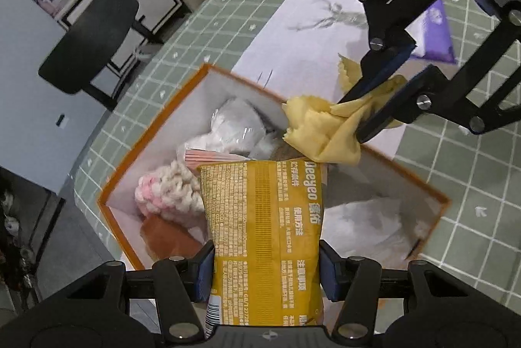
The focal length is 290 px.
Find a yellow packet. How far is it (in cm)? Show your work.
Position in the image: (264, 210)
Opposite edges: (215, 248), (318, 244)
Apparent size = √((318 - 215)² + (248 - 244)²) = 103 px
True size ≈ 4.7 cm
Depth = focal length × true size / apparent size = 290 × 4.7 / 103 = 13.2 cm
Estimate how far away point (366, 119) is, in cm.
14.9
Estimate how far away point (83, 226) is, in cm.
148.3
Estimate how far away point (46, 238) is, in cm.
161.0
